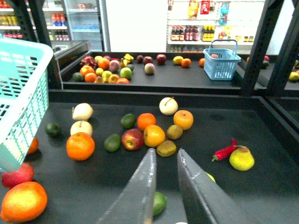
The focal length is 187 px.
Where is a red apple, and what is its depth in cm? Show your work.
Pixel: (132, 139)
Edges: (121, 142), (143, 137)
Apparent size = √((143 - 121)² + (142 - 137)²) = 23 px
Physical size ≈ 7.9 cm
Depth = focal length × physical size / apparent size = 187 × 7.9 / 23 = 64.2 cm
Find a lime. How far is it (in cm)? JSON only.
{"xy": [159, 203], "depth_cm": 47.3}
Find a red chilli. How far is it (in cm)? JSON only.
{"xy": [225, 150], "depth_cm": 66.1}
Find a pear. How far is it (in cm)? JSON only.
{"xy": [242, 159], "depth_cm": 58.8}
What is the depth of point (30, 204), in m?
0.444
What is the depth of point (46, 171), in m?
0.612
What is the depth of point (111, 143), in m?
0.669
